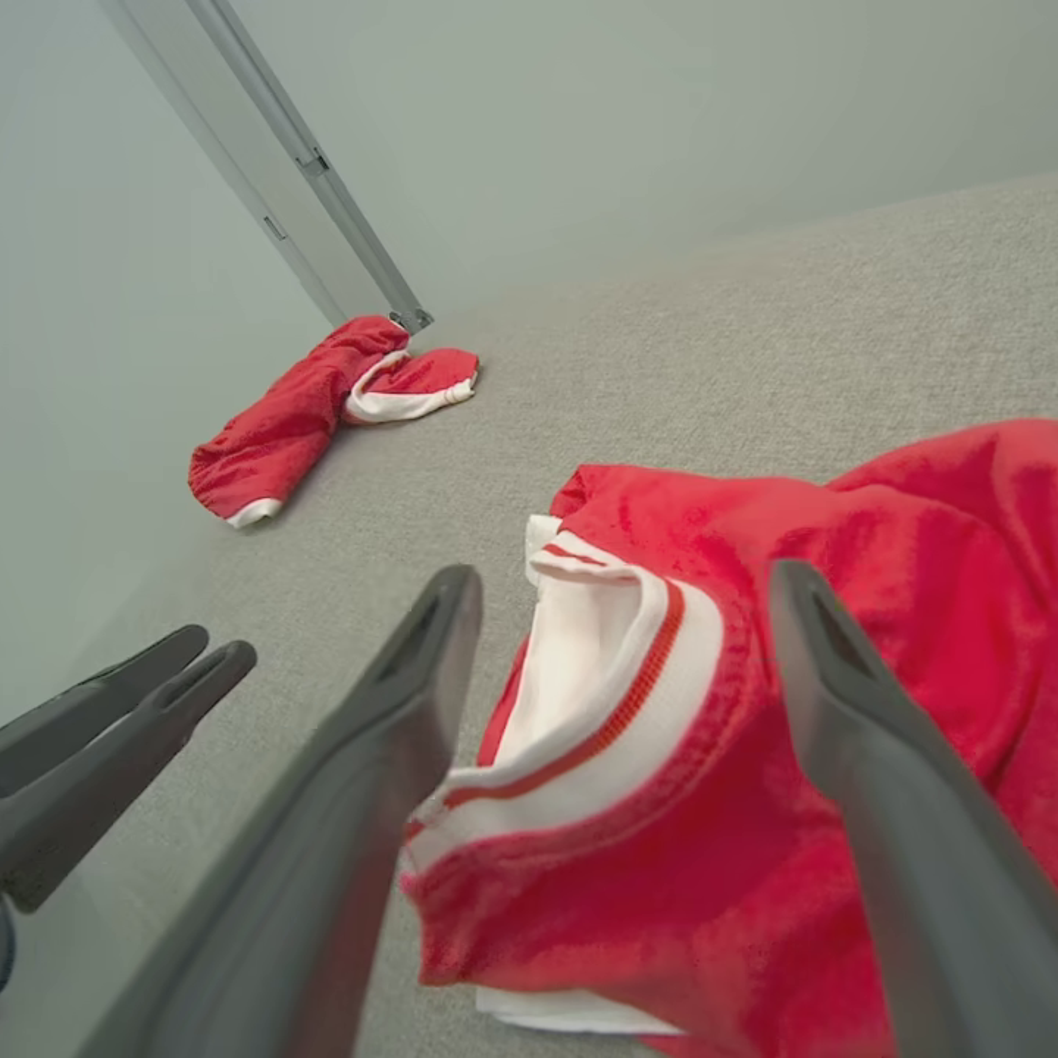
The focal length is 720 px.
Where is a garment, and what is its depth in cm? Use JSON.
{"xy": [360, 384], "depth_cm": 45.5}
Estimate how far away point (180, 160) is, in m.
0.931
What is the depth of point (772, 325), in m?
0.323
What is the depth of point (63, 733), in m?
0.225
